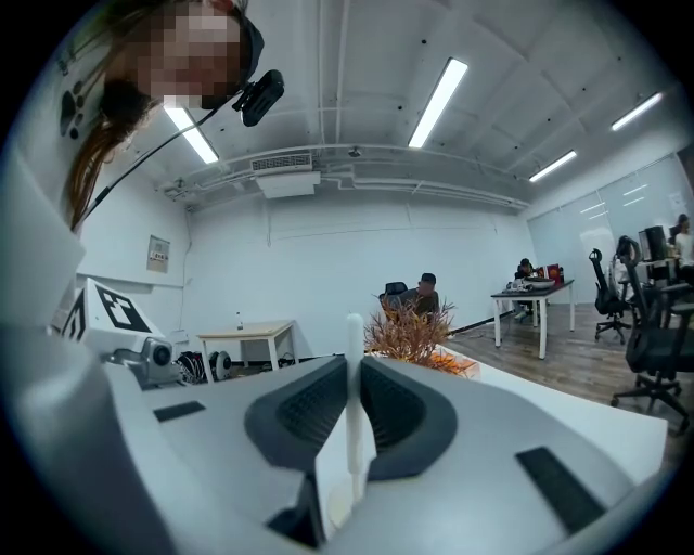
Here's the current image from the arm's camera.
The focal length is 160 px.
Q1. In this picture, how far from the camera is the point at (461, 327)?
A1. 281 cm

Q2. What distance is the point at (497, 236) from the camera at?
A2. 323 cm

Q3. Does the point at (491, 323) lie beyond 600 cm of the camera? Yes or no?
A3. No

